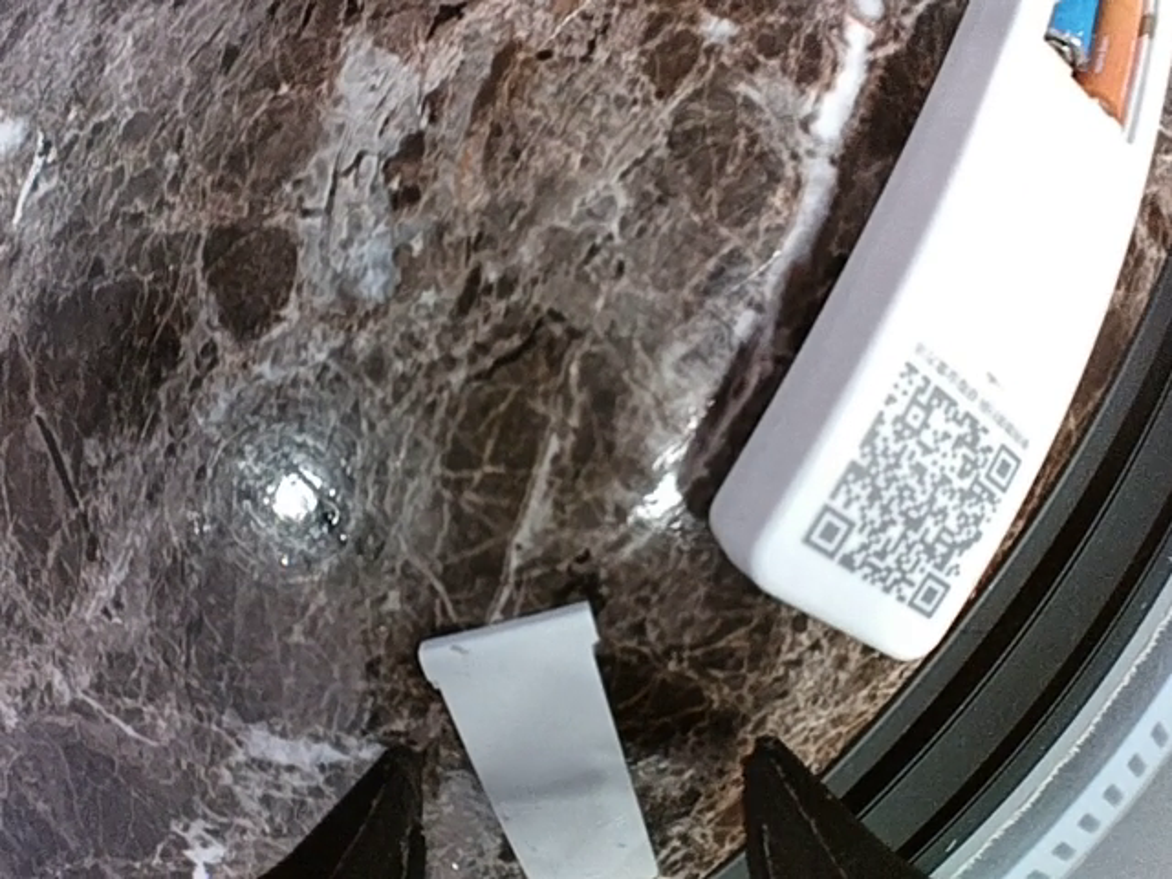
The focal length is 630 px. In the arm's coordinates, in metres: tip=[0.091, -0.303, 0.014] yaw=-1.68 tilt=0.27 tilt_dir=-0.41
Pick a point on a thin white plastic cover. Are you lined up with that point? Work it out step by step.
Thin white plastic cover: at (519, 682)
Spot straight below the gripper: (584, 766)
Gap right in the picture ≈ -0.010 m
Gap up in the picture ≈ 0.018 m
Picture right, in the arm's axes = (cos(yaw), sin(yaw)) = (cos(-1.68), sin(-1.68)) = (-0.109, -0.994)
Picture up, in the arm's axes = (-sin(yaw), cos(yaw)) = (0.994, -0.109)
Move = gap right × picture right + gap up × picture up = -0.010 × (-0.109, -0.994) + 0.018 × (0.994, -0.109) = (0.019, 0.008) m
Goal = tip + move = (0.091, -0.303) + (0.019, 0.008) = (0.110, -0.295) m
Length of the move = √(0.019² + 0.008²) = 0.021 m
Lined up (within 0.02 m)? 0.021 ≥ 0.02, so no
